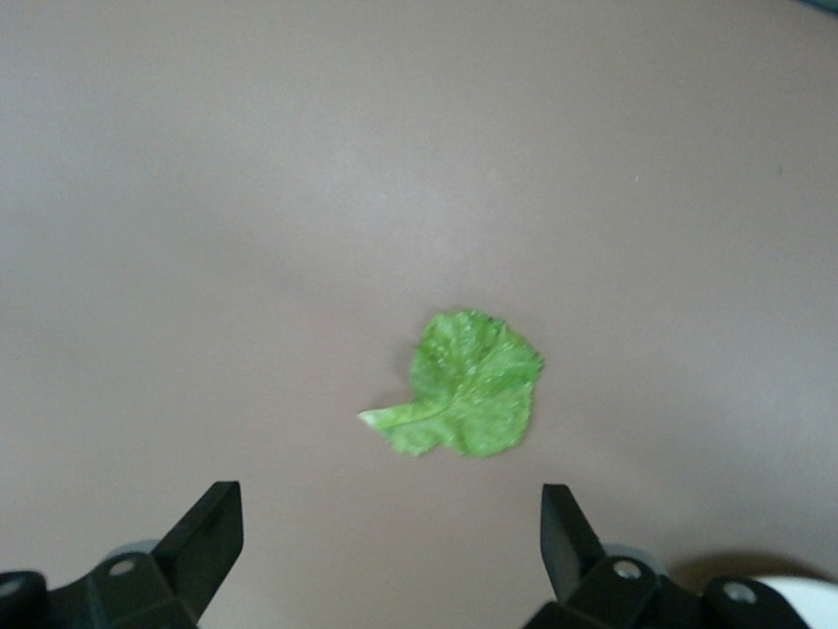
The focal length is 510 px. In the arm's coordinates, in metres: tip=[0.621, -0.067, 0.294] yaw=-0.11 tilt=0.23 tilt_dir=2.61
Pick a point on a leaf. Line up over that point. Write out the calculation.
Leaf: at (475, 370)
Where the gripper would land: (480, 391)
Gap right in the image ≈ -0.004 m
Gap up in the image ≈ 0.019 m
Image right, in the arm's axes = (cos(yaw), sin(yaw)) = (cos(-0.11), sin(-0.11)) = (0.994, -0.110)
Image up, in the arm's axes = (-sin(yaw), cos(yaw)) = (0.110, 0.994)
Move = gap right × image right + gap up × image up = -0.004 × (0.994, -0.110) + 0.019 × (0.110, 0.994) = (-0.002, 0.019) m
New position = tip + move = (0.621, -0.067) + (-0.002, 0.019) = (0.619, -0.048) m
Distance to move = √((-0.002)² + 0.019²) = 0.019 m
Already lined up (within 0.02 m)? 0.019 < 0.02, so yes
